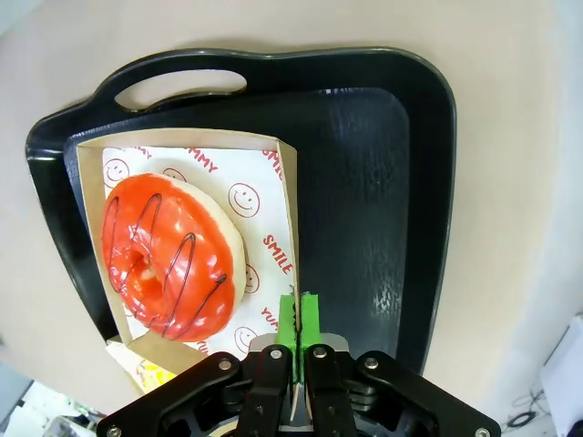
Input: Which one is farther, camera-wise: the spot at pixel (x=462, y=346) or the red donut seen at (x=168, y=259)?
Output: the spot at pixel (x=462, y=346)
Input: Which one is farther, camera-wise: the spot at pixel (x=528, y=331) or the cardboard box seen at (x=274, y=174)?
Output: the spot at pixel (x=528, y=331)
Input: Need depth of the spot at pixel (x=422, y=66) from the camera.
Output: around 0.129 m
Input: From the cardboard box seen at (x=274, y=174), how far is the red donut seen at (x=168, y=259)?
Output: around 0.059 m
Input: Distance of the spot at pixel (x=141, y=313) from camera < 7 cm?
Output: no
